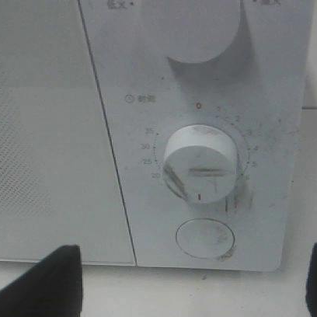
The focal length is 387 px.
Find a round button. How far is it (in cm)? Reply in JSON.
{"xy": [205, 237], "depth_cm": 23.3}
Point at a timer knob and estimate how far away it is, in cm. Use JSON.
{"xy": [200, 165], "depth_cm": 18.1}
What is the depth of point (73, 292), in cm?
11.1
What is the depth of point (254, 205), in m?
0.214
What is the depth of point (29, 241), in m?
0.251
